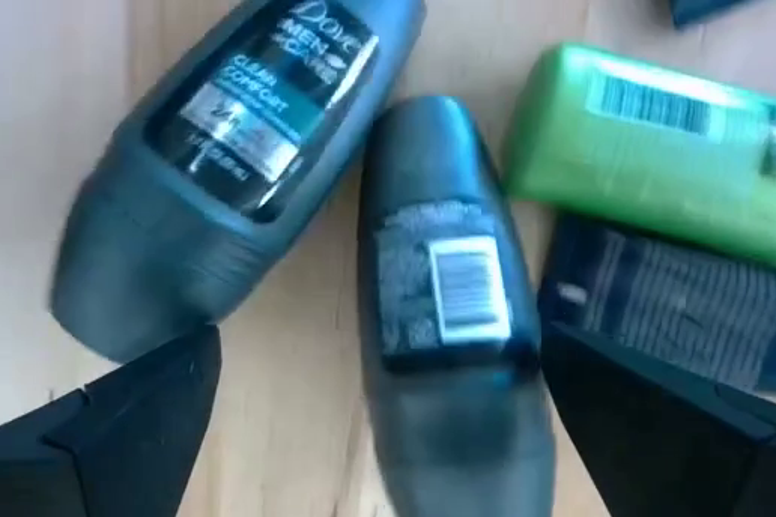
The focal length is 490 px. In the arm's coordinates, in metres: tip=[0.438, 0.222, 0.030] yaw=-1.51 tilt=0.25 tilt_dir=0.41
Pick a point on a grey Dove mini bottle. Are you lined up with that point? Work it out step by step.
Grey Dove mini bottle: pixel (447, 286)
Spot straight below the gripper: (394, 351)
Offset right in the image ≈ 0.010 m
Offset up in the image ≈ 0.016 m
Image right, in the arm's axes = (cos(yaw), sin(yaw)) = (cos(-1.51), sin(-1.51)) = (0.061, -0.998)
Image up, in the arm's axes = (-sin(yaw), cos(yaw)) = (0.998, 0.061)
Move = offset right × image right + offset up × image up = 0.010 × (0.061, -0.998) + 0.016 × (0.998, 0.061) = (0.017, -0.009) m
New position = tip + move = (0.438, 0.222) + (0.017, -0.009) = (0.455, 0.213) m
Length of the move = √(0.017² + (-0.009)²) = 0.019 m
Lined up (within 0.02 m)? 0.019 < 0.02, so yes
